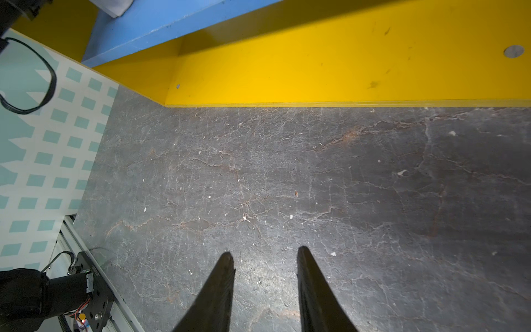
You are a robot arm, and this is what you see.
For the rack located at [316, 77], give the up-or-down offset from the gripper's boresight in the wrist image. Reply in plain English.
Offset is 2.8 in up.
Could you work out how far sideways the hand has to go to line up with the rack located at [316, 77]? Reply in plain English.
2.5 in right, approximately.
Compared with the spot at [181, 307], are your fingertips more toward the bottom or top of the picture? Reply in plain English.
The fingertips are nearer the top of the picture than the spot at [181, 307].
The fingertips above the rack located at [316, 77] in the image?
No.
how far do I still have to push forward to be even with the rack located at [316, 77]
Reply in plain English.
It's 6.8 in.
